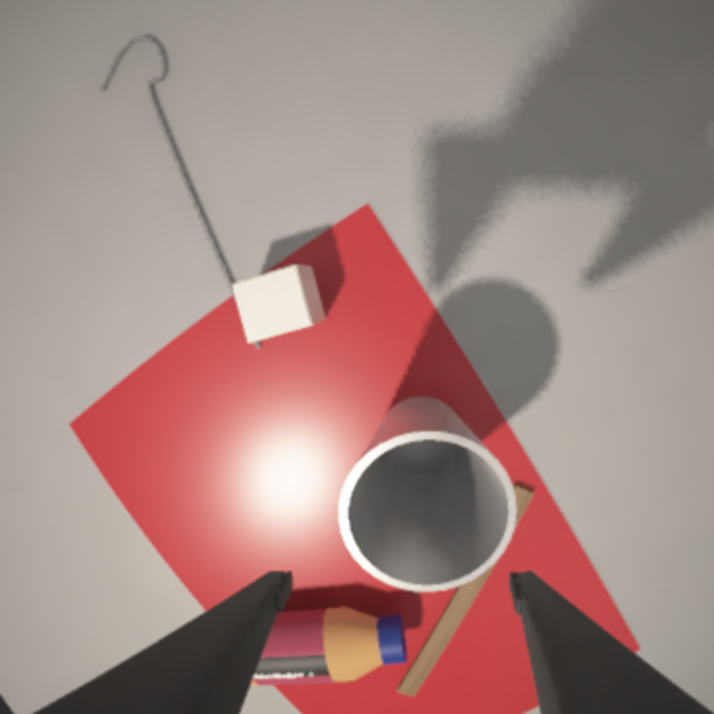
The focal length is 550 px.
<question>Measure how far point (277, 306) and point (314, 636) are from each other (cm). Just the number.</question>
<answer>18.3</answer>
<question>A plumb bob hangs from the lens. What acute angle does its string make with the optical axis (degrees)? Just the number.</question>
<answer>9</answer>
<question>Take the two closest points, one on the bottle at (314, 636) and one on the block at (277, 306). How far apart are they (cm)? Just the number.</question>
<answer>16.2</answer>
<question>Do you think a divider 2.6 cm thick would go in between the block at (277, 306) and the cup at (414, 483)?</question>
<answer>Yes</answer>
